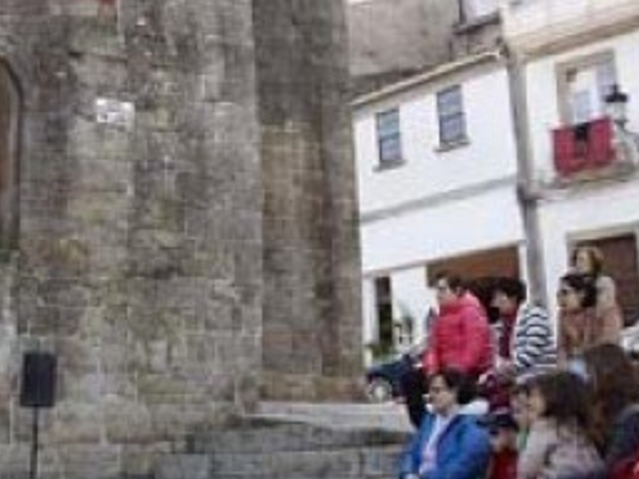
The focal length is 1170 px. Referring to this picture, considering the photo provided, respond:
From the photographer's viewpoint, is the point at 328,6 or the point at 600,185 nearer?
the point at 328,6

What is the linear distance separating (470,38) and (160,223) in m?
16.4

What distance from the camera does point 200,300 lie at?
30.8ft

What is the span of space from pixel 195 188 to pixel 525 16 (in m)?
12.9

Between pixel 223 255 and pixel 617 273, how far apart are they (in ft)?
37.0

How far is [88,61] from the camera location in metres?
9.24

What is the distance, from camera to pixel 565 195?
20195mm

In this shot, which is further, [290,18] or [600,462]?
[290,18]

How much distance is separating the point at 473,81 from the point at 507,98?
906 millimetres

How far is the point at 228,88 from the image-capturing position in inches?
392

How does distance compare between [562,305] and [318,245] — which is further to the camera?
[318,245]

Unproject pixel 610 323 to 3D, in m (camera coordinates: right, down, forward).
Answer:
(1.50, 0.45, 6.61)

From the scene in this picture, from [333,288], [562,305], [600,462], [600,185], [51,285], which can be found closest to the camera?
[600,462]

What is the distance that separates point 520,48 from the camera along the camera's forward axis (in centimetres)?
2115

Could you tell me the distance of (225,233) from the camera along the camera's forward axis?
9653 millimetres

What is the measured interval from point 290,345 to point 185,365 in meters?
1.49

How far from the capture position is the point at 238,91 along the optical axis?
1001cm

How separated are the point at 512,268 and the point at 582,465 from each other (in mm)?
16829

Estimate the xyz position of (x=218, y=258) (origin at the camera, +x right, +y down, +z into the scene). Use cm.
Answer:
(-84, 15, 956)

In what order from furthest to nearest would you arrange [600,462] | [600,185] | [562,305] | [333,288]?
[600,185], [333,288], [562,305], [600,462]

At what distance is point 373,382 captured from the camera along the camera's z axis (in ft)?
59.7

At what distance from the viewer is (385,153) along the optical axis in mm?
23222

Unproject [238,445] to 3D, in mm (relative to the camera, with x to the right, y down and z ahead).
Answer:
(-609, 1514, 8612)
